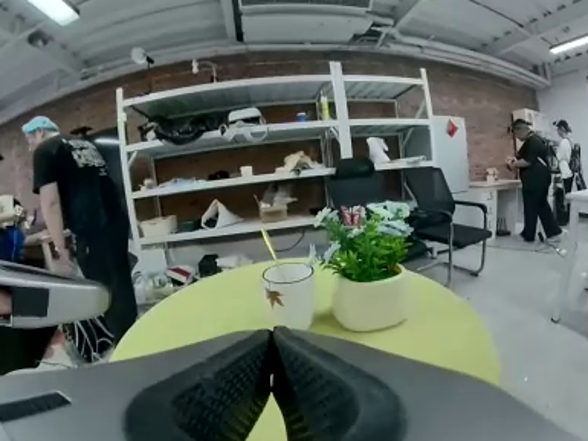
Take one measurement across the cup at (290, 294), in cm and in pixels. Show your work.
Actual span ≈ 8.0 cm
Endpoints: (264, 294), (315, 294)
Span in the image = 315 - 264 = 51 px
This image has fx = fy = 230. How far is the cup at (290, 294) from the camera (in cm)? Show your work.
Distance from the camera = focal length × actual span / span in the image = 230 × 8.0 / 51 = 36.1 cm
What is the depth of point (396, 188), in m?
2.883
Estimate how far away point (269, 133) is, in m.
2.111
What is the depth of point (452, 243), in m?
1.526
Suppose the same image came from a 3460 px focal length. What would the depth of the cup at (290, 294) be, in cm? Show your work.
Distance from the camera = focal length × actual span / span in the image = 3460 × 8.0 / 51 = 542.7 cm
